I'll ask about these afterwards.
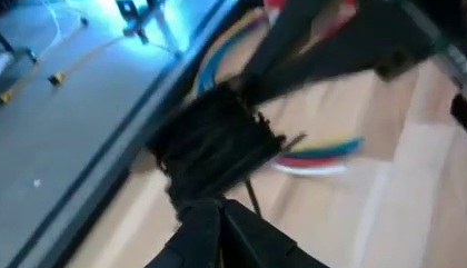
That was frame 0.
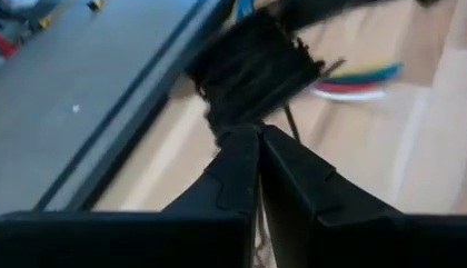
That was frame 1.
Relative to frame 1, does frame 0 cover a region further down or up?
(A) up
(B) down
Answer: A
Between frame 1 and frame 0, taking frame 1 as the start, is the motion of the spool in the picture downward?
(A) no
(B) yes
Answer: B
